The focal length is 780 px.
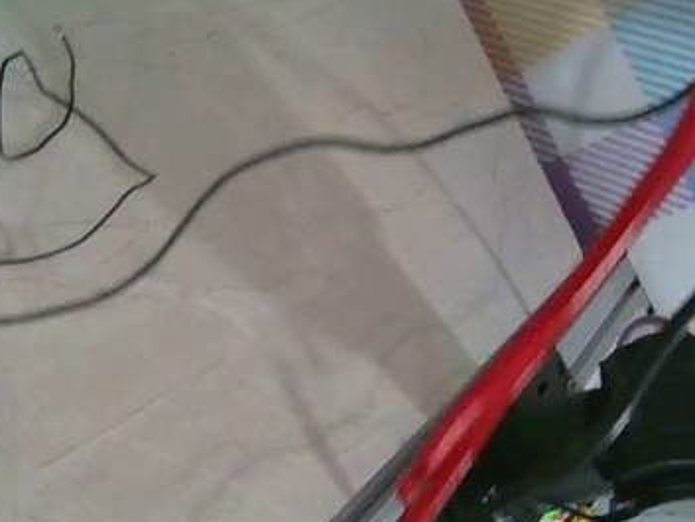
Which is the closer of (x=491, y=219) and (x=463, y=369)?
(x=463, y=369)

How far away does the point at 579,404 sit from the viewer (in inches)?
16.79

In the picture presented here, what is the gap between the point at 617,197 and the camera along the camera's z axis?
723 mm

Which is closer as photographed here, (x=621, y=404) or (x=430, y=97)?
(x=621, y=404)

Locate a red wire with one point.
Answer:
(627, 241)

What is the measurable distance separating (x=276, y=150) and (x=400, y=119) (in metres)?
0.131

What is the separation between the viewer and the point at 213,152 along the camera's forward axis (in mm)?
386

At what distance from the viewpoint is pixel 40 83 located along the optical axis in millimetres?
324

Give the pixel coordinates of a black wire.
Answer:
(54,253)

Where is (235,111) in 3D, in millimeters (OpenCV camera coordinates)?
(-60, -79, 408)

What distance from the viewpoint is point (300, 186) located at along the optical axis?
1.399 ft

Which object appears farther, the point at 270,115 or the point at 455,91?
the point at 455,91

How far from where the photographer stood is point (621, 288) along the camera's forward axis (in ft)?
2.296

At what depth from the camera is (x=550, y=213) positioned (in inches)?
25.37

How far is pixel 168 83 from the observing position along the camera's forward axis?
379 millimetres

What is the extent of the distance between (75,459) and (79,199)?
10.8cm

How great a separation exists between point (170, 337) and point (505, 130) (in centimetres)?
39.2

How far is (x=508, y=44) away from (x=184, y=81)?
0.422 meters

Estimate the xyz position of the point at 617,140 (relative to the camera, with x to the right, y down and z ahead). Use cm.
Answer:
(23.9, -10.7, 70.3)
